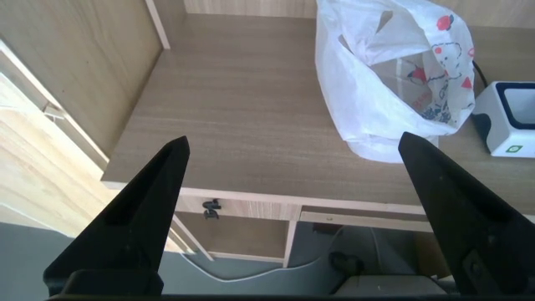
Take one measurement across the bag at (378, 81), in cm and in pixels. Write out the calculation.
Actual span ≈ 24.9 cm
Endpoints: (318, 81), (473, 81)
Apparent span = 473 - 318 = 155 px
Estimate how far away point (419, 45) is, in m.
0.490
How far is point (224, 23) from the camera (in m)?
0.655
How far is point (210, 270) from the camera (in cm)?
103.4
